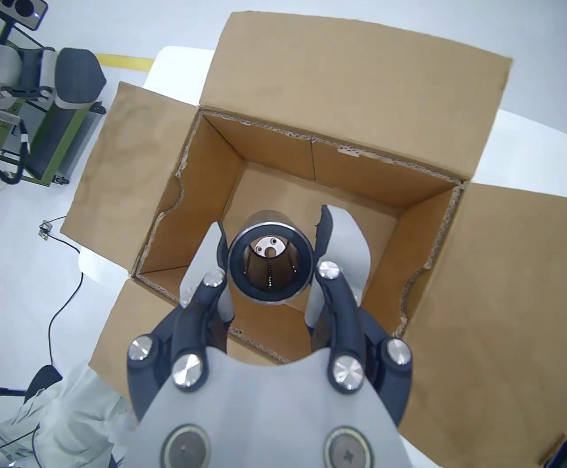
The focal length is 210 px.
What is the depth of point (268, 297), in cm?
11.2
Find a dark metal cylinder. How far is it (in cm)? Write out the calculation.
Pixel: (270, 282)
Edge pixels: (240, 230), (300, 292)
Span in the image = √((300 - 240)² + (292 - 230)²) = 86 px
Real span ≈ 4.5 cm
Depth = focal length × real span / span in the image = 210 × 4.5 / 86 = 11.0 cm
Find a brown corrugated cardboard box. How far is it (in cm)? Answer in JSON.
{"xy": [374, 121], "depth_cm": 19.6}
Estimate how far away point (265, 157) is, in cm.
34.3
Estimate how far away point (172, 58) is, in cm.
47.4
